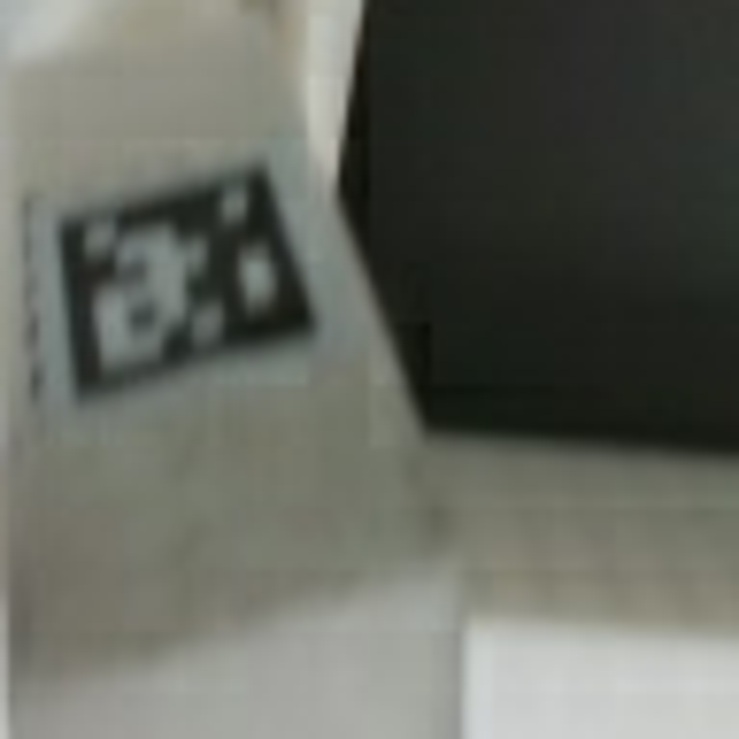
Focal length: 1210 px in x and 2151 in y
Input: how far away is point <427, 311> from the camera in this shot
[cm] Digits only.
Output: 19.0
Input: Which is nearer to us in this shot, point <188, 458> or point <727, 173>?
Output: point <188, 458>
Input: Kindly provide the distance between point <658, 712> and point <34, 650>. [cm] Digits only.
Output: 12.0
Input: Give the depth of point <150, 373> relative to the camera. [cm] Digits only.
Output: 9.4
